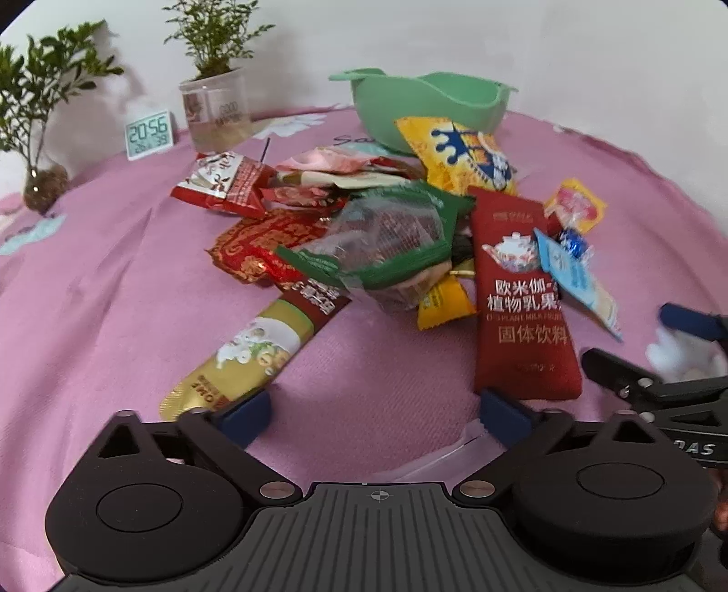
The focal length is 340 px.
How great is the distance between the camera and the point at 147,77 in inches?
15.01

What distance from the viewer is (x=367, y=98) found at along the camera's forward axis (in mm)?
312

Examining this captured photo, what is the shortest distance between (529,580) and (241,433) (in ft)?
0.336

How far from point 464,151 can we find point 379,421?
7.90 inches

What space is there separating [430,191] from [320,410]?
133 mm

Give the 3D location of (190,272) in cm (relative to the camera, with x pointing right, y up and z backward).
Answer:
(-13.4, 2.6, -21.8)

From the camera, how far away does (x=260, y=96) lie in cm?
49.7

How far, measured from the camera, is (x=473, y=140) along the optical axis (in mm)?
238

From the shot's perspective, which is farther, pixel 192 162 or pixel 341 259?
pixel 192 162

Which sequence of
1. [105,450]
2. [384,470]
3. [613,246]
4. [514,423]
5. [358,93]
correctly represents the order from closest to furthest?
[105,450] → [514,423] → [384,470] → [613,246] → [358,93]

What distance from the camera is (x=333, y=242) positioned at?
0.171 meters

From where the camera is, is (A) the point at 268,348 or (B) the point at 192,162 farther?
(B) the point at 192,162

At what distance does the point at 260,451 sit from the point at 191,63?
0.609 metres

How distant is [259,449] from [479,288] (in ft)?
0.462

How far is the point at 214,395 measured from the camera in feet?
0.467

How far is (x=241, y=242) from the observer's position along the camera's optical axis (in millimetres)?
219

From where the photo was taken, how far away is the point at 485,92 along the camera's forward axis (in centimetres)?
37.5

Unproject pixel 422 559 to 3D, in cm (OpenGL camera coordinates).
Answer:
(0.7, -4.0, -4.3)

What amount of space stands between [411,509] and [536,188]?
14.12 inches

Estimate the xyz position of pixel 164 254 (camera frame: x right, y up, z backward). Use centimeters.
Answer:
(-17.1, 4.3, -23.2)

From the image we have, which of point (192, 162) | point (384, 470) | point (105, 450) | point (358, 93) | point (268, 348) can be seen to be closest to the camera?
point (105, 450)

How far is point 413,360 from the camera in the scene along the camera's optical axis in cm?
17.1

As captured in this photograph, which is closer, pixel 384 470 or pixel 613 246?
pixel 384 470
